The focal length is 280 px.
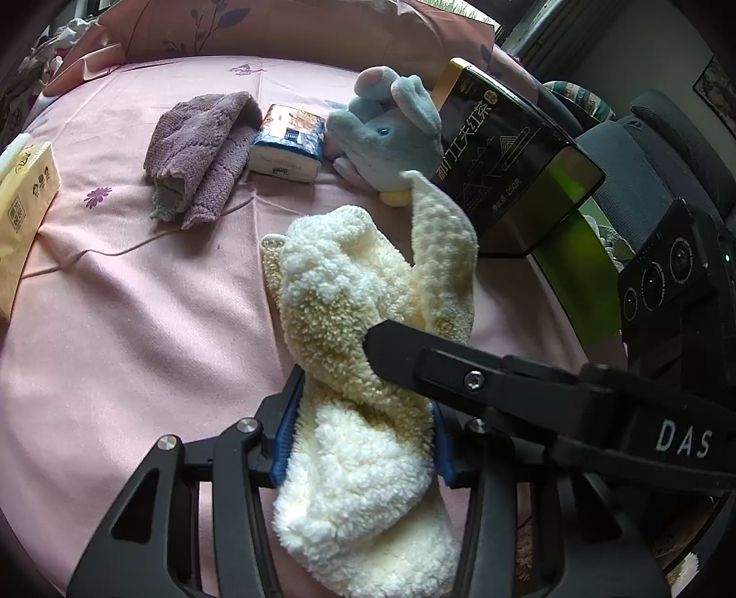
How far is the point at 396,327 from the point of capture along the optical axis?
0.285ft

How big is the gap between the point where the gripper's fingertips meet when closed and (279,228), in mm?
99

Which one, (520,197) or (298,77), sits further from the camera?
(298,77)

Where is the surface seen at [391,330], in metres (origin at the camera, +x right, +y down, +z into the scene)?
(0.007, 0.009, 0.087)

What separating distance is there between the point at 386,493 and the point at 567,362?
207 mm

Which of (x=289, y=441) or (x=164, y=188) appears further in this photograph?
(x=164, y=188)

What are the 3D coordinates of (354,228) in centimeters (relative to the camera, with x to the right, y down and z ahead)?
(-0.5, -2.8, 10.7)

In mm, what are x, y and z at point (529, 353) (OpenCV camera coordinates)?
(118, 38, 181)

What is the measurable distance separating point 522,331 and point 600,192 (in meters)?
0.753

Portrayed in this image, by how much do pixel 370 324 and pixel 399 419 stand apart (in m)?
0.033

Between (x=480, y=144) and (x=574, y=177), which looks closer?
(x=574, y=177)

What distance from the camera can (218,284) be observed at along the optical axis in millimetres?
129

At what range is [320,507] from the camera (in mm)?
65

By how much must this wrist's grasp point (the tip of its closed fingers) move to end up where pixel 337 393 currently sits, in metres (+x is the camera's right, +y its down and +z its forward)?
(-0.010, -0.004, -0.039)

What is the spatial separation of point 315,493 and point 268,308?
9.0 centimetres

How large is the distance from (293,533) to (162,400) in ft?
0.255

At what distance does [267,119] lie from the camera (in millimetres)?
169

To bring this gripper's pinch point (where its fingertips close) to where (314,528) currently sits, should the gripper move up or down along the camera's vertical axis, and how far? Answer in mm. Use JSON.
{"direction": "down", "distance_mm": 30}

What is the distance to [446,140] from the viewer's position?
0.204 meters

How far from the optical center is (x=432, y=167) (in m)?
0.175

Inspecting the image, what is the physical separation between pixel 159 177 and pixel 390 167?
0.486 feet

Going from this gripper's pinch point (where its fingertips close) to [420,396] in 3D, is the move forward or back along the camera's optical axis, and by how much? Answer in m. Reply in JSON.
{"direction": "back", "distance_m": 0.042}

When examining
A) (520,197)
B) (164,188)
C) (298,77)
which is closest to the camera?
(164,188)

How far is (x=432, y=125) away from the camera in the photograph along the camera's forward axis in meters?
0.157

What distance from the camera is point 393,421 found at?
0.086 m

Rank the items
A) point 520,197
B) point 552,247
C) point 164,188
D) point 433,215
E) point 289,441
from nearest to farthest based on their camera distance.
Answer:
point 289,441 → point 433,215 → point 164,188 → point 520,197 → point 552,247

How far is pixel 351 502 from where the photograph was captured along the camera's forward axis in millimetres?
65
